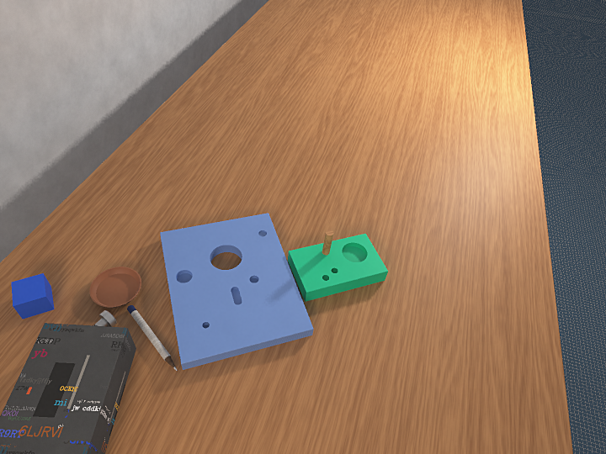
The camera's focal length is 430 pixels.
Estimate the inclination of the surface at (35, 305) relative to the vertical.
0°

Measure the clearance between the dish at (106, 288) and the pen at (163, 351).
0.5 cm

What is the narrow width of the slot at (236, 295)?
1.1 cm

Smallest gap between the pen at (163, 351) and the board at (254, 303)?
0.6 cm

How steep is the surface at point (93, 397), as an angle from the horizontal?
0°

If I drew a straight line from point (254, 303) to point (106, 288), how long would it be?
20.6 cm

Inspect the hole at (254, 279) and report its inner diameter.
1.3 cm

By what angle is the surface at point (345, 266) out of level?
0°

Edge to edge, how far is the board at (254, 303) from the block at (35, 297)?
14.6 cm

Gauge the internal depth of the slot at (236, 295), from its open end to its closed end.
0.7 cm

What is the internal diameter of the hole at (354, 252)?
3.8 cm

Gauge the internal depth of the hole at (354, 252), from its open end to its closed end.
0.9 cm

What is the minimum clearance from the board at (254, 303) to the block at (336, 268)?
0.6 cm

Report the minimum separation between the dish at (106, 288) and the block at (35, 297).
4.6 cm

